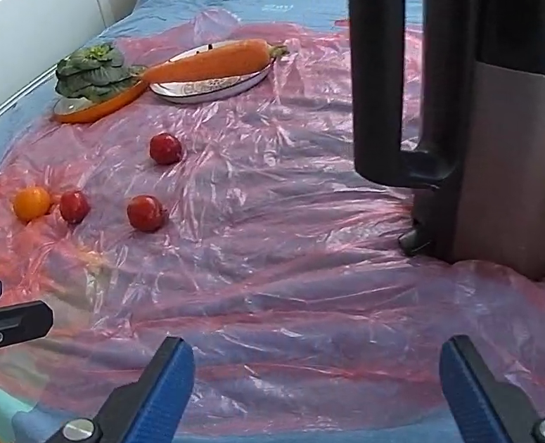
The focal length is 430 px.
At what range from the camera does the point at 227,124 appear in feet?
1.573

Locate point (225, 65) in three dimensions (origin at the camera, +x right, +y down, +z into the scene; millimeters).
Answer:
(-68, -215, 572)

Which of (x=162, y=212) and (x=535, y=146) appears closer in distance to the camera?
(x=535, y=146)

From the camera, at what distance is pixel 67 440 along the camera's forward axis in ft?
0.235

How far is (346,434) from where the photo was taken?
21.5cm

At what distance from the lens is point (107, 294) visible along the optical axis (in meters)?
0.330

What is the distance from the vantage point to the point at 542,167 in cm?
21.4

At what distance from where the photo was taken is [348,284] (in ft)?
0.932

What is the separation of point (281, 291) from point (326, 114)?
226 millimetres

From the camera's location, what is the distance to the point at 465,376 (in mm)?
90

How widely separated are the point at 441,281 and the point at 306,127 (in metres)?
0.229

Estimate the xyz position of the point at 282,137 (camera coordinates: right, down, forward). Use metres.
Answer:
(0.009, -0.084, 0.427)

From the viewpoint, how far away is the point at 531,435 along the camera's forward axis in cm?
6.5

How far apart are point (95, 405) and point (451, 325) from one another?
235 mm

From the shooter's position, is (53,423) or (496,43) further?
(53,423)

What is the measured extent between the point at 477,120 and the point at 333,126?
0.217 meters

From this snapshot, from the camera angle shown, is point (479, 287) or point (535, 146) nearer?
point (535, 146)

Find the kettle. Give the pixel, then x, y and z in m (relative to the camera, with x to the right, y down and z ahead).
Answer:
(498, 72), at (0.115, -0.078, 0.192)
